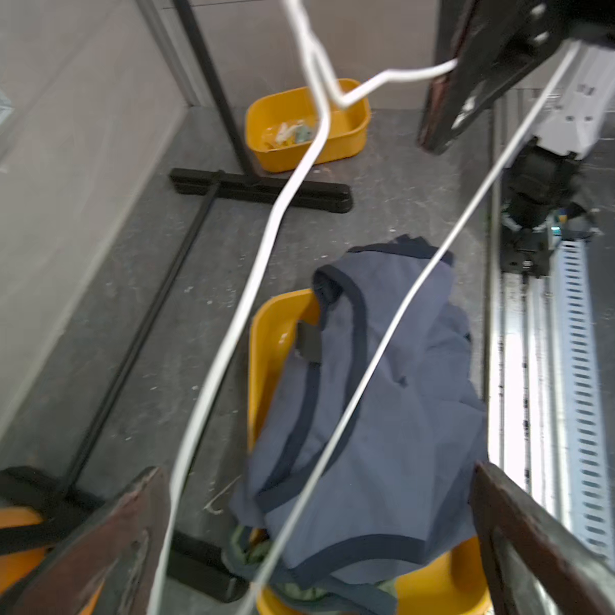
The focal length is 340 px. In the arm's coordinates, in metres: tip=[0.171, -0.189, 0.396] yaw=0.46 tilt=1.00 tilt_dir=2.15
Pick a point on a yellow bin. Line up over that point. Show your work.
Yellow bin: at (443, 588)
Where the gripper would land: (369, 500)
Gap right in the picture ~ 0.064 m
Gap up in the picture ~ -0.075 m
Picture right, in the arm's axes = (cos(yaw), sin(yaw)) = (cos(0.46), sin(0.46)) = (0.896, 0.444)
Picture up, in the arm's axes = (-sin(yaw), cos(yaw)) = (-0.444, 0.896)
Move = gap right * picture right + gap up * picture up = 0.064 * (0.896, 0.444) + (-0.075) * (-0.444, 0.896) = (0.091, -0.039) m
Goal = tip + move = (0.171, -0.189) + (0.091, -0.039) = (0.262, -0.228) m
Distance to move = sqrt(0.091**2 + (-0.039)**2) = 0.099 m
Already lined up (within 0.02 m)? 0.099 >= 0.02, so no
